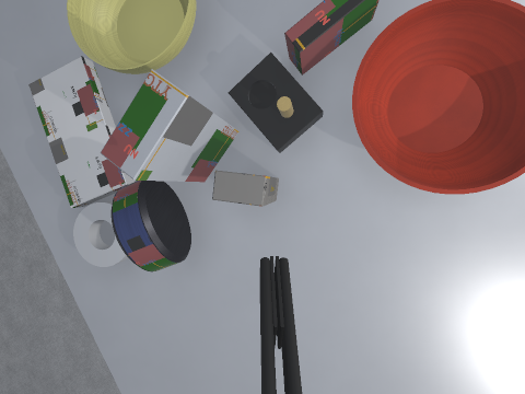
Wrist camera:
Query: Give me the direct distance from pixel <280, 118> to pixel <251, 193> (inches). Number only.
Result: 3.7
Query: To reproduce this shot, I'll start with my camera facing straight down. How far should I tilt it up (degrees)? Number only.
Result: 9
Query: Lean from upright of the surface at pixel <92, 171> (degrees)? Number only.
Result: 90
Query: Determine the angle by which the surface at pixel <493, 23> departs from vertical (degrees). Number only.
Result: 30
